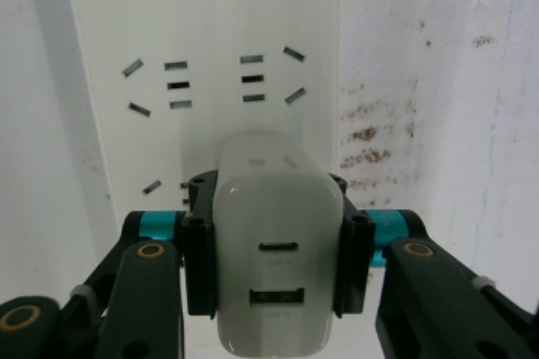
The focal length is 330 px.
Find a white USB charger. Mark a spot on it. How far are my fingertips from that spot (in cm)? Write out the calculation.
Where the fingertips would meet: at (255, 198), depth: about 11.2 cm
White USB charger: at (276, 262), depth: about 7.8 cm
Forward = object depth - fingertip depth = 7.8 - 11.2 = -3.4 cm
Right of the fingertips: about 0.2 cm
Down from the fingertips: about 1.3 cm
Total distance = sqrt(forward^2 + right^2 + down^2) = sqrt((-3.4)^2 + 0.2^2 + 1.3^2) = 3.6 cm
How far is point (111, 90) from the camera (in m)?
0.110
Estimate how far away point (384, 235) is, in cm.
8.3
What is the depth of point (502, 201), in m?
0.159
